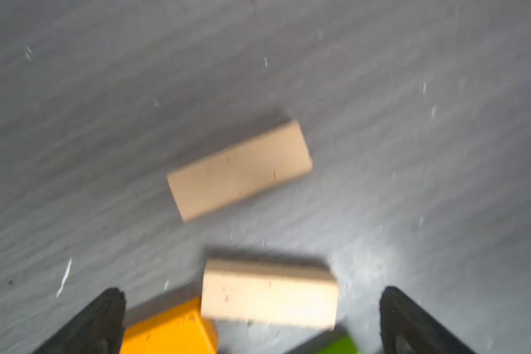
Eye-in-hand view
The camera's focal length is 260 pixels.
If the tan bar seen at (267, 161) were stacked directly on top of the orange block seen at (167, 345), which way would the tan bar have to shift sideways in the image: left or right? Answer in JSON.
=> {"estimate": "left"}
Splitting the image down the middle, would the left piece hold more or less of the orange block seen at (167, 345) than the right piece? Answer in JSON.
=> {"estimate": "more"}
